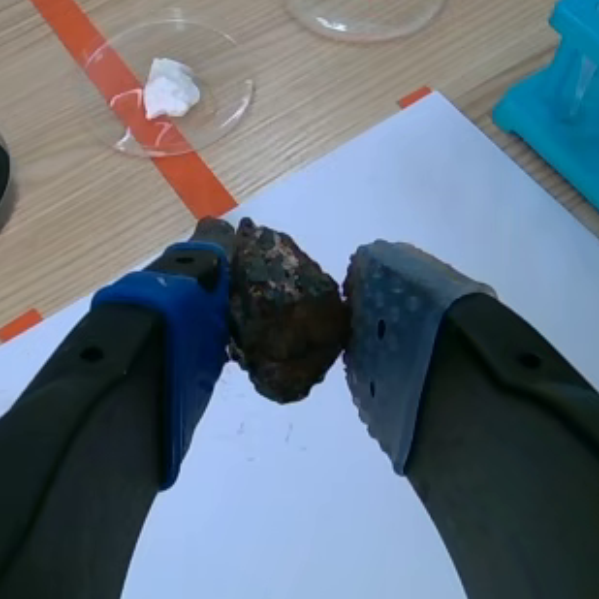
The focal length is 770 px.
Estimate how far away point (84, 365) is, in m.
0.102
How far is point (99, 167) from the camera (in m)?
0.368
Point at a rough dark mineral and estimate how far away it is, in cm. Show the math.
Location: (276, 301)
Edge pixels: (256, 223), (308, 393)
Size in pixels = √((308 - 256)² + (393 - 223)²) = 178 px
Physical size ≈ 3.5 cm
Depth = focal length × physical size / size in pixels = 770 × 3.5 / 178 = 15.1 cm
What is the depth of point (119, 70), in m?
0.396
